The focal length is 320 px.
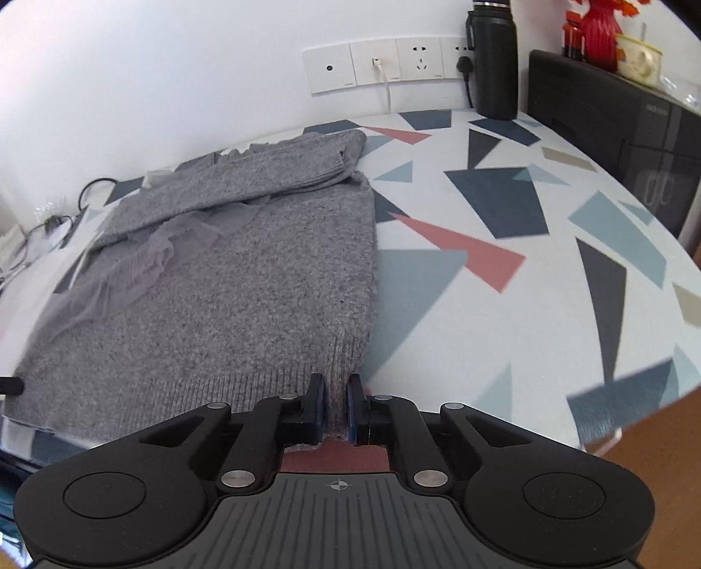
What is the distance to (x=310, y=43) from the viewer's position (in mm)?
451

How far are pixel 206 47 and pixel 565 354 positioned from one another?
0.701m

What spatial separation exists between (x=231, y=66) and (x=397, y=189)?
1.427 ft

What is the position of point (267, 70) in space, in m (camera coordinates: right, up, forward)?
(-0.122, 0.439, 0.486)

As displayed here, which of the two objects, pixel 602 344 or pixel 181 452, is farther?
pixel 602 344

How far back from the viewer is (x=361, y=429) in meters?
0.089

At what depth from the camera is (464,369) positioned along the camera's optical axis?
193 millimetres

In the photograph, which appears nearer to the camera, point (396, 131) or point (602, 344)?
point (602, 344)

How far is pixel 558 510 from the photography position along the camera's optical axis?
0.132 ft

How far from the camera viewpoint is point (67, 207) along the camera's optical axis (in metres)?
0.637

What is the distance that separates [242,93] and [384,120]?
0.903 ft

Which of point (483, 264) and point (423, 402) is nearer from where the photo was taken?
point (423, 402)

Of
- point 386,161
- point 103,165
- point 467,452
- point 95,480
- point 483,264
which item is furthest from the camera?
point 103,165

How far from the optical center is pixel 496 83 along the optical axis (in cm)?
42.2

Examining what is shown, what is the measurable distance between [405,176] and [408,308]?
20.5 cm

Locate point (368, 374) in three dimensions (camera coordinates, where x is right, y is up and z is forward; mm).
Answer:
(22, -43, 205)

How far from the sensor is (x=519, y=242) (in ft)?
0.840

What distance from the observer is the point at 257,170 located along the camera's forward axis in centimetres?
36.9

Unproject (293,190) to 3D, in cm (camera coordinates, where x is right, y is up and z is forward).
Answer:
(-4.1, 12.1, 32.4)

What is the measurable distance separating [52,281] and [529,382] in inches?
25.12

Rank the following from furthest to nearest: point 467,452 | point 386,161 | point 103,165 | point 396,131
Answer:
point 103,165
point 396,131
point 386,161
point 467,452

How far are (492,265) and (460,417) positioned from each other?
200mm

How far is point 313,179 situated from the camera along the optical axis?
32.0 centimetres
